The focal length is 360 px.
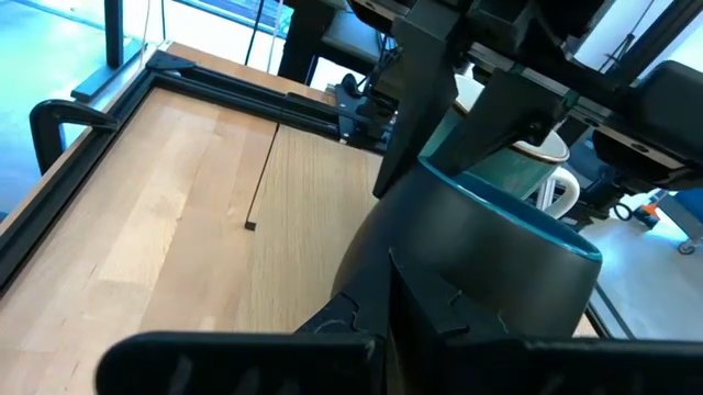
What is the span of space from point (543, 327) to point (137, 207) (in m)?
0.39

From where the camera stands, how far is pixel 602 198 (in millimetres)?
842

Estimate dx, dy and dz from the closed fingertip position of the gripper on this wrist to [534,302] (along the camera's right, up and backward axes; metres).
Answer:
(0.055, -0.017, -0.018)

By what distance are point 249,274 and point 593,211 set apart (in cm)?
89.9

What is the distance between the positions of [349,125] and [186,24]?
7.189ft

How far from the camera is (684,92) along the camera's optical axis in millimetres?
127

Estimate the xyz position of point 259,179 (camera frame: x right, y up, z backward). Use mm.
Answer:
(-129, 30, -484)

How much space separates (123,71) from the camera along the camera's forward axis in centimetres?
191.5

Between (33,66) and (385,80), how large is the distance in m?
1.98

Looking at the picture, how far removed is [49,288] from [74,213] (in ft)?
0.28

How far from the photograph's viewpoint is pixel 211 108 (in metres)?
0.56

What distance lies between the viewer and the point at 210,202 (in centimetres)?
42.1

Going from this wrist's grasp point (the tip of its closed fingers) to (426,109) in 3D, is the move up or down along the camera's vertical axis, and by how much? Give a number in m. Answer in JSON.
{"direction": "up", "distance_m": 0.063}

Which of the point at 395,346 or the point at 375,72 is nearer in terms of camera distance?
the point at 395,346

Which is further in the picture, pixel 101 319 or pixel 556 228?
pixel 101 319

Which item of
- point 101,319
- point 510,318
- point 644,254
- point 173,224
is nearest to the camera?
point 510,318

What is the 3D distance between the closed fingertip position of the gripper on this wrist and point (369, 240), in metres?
0.05

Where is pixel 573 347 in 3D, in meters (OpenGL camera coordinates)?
(0.021, -0.014, -0.034)

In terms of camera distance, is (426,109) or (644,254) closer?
(426,109)

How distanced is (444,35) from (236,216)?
333 mm

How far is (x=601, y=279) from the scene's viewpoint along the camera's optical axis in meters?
2.44

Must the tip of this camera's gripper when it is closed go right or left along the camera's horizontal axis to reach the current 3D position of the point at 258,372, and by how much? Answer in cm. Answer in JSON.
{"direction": "left", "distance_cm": 2.0}

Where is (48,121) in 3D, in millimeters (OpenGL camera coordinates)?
(-345, 90, -396)

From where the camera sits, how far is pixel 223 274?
36.1 cm

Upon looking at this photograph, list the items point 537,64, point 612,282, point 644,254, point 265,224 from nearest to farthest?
point 537,64
point 265,224
point 612,282
point 644,254

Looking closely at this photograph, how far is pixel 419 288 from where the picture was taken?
76 millimetres

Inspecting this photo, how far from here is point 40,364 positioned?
0.25 m
